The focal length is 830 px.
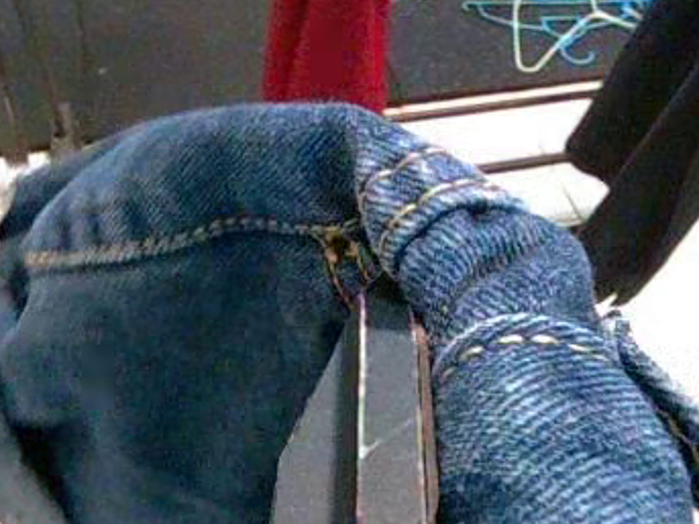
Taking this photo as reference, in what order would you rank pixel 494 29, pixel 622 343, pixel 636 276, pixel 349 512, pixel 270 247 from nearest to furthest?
pixel 349 512
pixel 622 343
pixel 270 247
pixel 636 276
pixel 494 29

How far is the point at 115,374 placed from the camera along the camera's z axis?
0.526 ft

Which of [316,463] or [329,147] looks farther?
[329,147]

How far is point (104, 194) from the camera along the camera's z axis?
14.7cm

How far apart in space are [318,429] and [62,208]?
0.307ft

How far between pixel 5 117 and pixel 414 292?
1.729 ft

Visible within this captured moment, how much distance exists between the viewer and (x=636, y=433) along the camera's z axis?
7.6cm

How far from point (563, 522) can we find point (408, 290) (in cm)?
3.4

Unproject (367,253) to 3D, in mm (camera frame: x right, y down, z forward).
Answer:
(3, -1, 116)

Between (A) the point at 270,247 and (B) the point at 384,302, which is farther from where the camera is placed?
(A) the point at 270,247

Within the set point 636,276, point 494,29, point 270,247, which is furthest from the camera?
point 494,29

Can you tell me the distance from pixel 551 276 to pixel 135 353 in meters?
0.087

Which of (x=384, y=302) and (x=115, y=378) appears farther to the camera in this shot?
(x=115, y=378)

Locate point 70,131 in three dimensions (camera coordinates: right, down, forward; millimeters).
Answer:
(-312, -147, 942)

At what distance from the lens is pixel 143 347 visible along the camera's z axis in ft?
0.504

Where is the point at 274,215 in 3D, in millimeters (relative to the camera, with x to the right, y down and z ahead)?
(-11, -7, 129)

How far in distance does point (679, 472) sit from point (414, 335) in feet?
0.095

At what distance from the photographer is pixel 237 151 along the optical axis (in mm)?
130

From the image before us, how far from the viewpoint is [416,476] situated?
0.074 m

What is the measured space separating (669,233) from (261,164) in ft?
2.314

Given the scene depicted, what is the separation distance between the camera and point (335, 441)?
0.258 ft

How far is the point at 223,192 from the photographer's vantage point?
0.132 m

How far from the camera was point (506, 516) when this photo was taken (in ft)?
0.237
